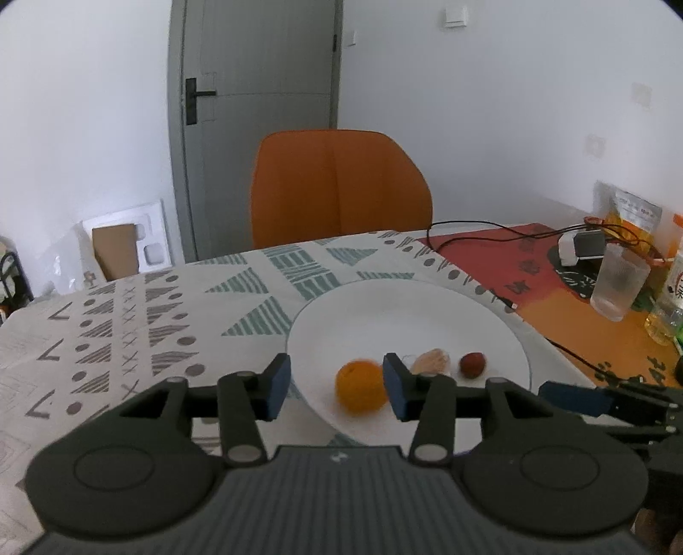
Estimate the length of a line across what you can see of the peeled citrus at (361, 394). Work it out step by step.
Real size ≈ 4.1 cm
Opposite edges: (354, 360), (365, 413)
Size in pixels = sqrt((365 - 354)^2 + (413 - 360)^2) = 54 px
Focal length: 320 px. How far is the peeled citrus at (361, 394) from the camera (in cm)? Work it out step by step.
Distance from the camera = focal length * real size / size in pixels = 320 * 4.1 / 54 = 24.3 cm
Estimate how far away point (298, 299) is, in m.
0.357
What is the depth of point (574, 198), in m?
0.633
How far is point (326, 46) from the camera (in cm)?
133.7
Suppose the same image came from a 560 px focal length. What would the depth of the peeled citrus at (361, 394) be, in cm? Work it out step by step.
Distance from the camera = focal length * real size / size in pixels = 560 * 4.1 / 54 = 42.5 cm
